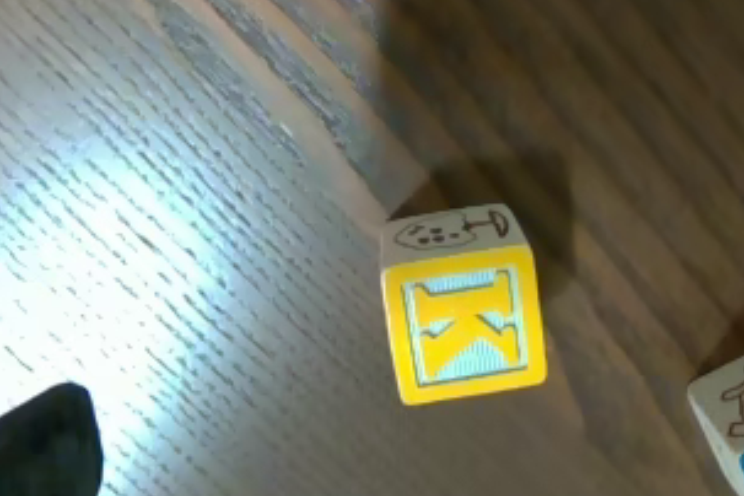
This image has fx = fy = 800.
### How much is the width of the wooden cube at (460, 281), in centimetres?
2.9

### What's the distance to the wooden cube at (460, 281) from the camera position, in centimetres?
15.4

